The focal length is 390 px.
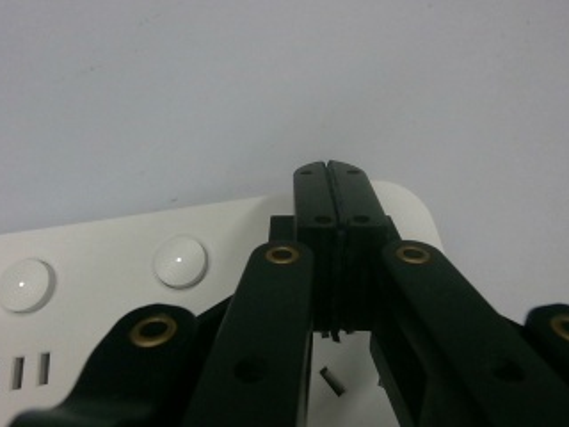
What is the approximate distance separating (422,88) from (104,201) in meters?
0.14

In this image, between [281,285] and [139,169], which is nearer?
[281,285]

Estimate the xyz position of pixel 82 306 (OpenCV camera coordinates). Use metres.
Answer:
(-0.055, 0.025, 0.106)

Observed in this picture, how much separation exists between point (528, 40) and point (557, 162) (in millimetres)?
67

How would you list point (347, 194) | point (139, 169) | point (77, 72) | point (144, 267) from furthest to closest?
point (77, 72), point (139, 169), point (144, 267), point (347, 194)

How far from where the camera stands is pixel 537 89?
0.17 m

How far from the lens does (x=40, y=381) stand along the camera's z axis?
0.10m

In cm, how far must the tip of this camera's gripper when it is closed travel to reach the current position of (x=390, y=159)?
6.2

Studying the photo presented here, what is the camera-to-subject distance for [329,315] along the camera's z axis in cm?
8.3

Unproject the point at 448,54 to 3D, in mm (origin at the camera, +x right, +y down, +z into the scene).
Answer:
(77, -74, 177)

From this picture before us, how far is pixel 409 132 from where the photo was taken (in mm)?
161

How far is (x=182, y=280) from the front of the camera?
107mm

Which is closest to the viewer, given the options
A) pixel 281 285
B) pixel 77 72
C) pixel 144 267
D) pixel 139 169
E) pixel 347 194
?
pixel 281 285

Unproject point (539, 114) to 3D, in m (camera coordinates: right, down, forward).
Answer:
(0.111, -0.043, 0.163)

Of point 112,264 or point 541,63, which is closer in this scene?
point 112,264

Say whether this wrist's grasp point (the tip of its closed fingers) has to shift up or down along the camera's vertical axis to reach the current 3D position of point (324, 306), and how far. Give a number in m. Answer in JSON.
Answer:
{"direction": "down", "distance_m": 0.024}

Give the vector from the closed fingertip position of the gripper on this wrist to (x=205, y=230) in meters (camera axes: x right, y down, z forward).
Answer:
(-0.032, 0.010, 0.007)

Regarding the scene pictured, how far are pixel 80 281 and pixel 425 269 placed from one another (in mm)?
92

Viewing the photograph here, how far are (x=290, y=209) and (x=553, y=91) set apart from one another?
14.2cm

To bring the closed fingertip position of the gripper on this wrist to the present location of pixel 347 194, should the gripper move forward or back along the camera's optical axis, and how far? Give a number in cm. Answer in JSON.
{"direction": "back", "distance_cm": 1.8}

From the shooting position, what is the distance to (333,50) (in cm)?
17.9

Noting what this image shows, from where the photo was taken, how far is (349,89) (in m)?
0.17

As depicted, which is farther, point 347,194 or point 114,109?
point 114,109

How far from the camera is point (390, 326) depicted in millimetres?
67

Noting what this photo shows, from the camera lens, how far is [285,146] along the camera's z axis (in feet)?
0.52

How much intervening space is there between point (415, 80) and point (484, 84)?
31 mm

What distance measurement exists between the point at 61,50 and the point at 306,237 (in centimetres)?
17.2
